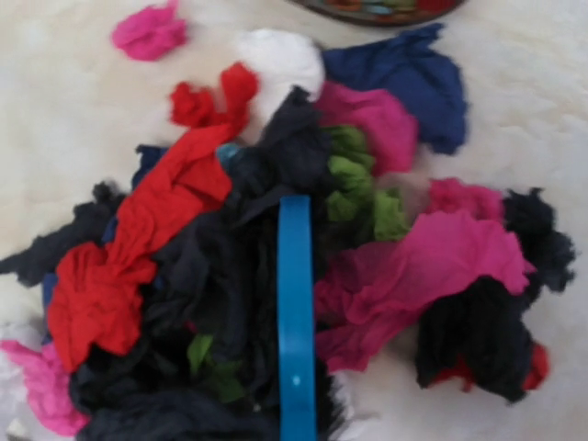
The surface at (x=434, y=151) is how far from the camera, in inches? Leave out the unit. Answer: 8.4
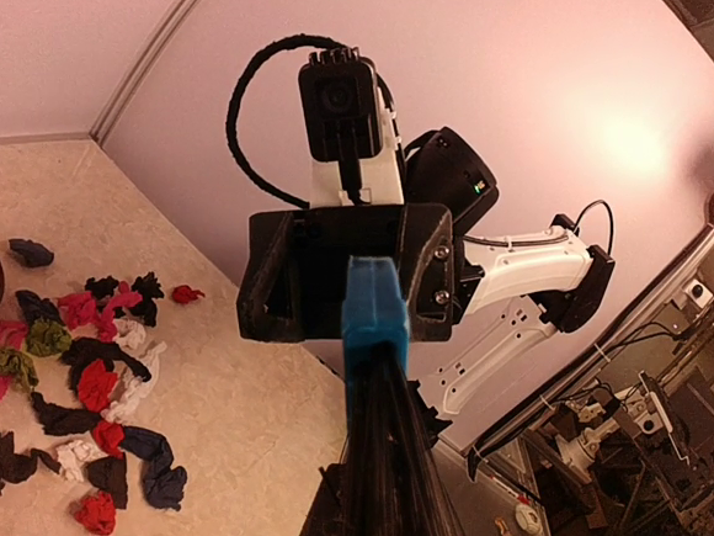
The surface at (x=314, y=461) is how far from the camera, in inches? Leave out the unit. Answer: 21.4
